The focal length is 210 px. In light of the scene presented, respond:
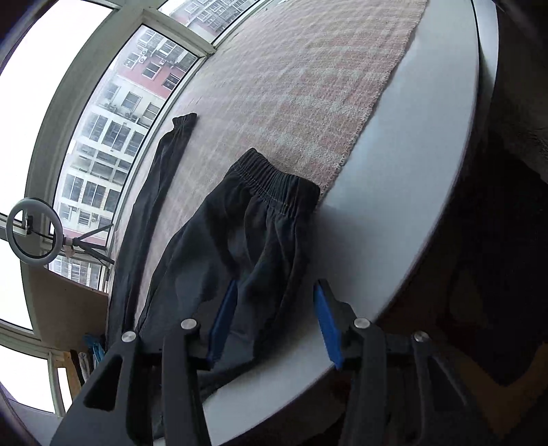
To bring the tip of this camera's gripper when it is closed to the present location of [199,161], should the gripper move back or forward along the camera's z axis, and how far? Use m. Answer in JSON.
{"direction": "forward", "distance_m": 0.183}

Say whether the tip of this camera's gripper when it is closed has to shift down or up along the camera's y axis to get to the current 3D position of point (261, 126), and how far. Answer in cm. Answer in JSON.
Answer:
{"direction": "up", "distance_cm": 16.1}

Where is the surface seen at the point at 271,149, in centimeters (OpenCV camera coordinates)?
(-0.1, -8.5, 20.8)

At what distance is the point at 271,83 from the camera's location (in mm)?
245

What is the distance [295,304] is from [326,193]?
3.41 inches

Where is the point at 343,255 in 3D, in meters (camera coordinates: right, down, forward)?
(0.048, 0.017, 0.136)

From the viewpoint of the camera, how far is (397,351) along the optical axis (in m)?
0.060

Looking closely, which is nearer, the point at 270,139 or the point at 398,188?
the point at 398,188

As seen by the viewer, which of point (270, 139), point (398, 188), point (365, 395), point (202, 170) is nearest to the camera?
point (365, 395)

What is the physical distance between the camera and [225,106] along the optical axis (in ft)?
1.014

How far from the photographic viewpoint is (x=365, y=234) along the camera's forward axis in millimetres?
129

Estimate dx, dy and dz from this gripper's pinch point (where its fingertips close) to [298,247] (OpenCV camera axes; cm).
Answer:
(1.6, -2.6, 0.5)

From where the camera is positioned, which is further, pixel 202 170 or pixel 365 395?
pixel 202 170

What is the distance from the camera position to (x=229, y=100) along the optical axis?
30.9 centimetres

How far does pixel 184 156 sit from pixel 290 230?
1.065 ft

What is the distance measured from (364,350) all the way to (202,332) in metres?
0.063

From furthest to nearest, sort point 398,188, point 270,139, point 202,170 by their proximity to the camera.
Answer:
point 202,170
point 270,139
point 398,188

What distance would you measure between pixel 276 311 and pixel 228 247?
0.271 ft

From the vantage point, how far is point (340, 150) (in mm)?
154

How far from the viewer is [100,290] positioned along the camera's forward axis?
0.674 meters

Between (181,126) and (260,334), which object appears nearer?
(260,334)

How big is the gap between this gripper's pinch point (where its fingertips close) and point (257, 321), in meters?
0.031

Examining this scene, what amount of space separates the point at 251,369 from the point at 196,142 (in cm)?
36.1

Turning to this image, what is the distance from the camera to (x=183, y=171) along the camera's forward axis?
346mm

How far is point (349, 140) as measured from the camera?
0.152m

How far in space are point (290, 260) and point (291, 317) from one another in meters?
0.047

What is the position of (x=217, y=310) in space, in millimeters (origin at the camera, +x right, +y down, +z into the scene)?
(-25, 36, 89)
